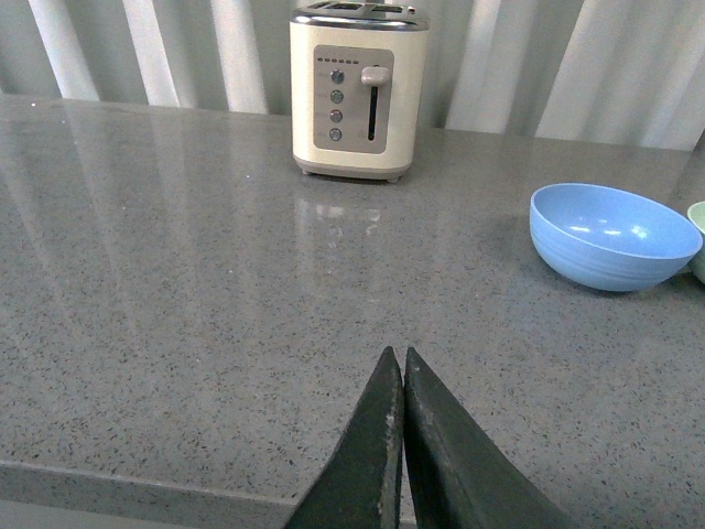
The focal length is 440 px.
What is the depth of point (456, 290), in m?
0.364
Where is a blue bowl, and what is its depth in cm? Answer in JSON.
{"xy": [610, 239], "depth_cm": 41.2}
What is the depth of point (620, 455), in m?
0.242
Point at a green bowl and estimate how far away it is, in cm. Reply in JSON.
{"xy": [696, 212], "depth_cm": 39.4}
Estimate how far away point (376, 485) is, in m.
0.061
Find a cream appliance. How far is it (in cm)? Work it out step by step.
Location: (358, 54)
Endpoints: (291, 83), (419, 95)
Size in the image = √((419 − 291)² + (95 − 83)²) = 129 px
Actual size ≈ 14.1 cm
Depth = focal length × actual size / size in the image = 440 × 14.1 / 129 = 48.1 cm
